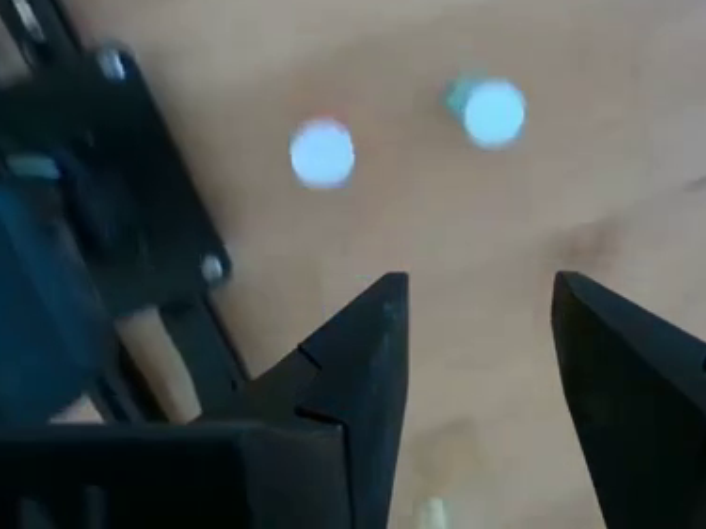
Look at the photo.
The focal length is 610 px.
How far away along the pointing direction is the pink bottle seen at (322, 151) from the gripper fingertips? 153 millimeters
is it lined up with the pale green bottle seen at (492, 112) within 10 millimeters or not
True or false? false
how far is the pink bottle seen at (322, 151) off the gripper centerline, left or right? 51 millimeters to the left
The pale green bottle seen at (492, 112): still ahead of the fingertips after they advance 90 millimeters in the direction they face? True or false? true
